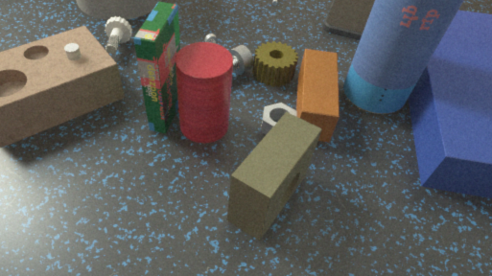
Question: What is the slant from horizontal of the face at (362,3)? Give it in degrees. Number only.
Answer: 0

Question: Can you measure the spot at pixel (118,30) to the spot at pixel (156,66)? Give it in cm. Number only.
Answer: 13

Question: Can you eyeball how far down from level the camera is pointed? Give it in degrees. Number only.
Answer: 48

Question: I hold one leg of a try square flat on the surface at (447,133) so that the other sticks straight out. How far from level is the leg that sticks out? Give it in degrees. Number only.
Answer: 89

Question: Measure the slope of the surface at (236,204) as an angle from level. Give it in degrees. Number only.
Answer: 90

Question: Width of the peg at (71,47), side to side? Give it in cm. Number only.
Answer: 1

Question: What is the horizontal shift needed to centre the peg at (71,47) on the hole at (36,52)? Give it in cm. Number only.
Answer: 3

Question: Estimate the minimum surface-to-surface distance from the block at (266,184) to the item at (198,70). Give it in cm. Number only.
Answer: 4

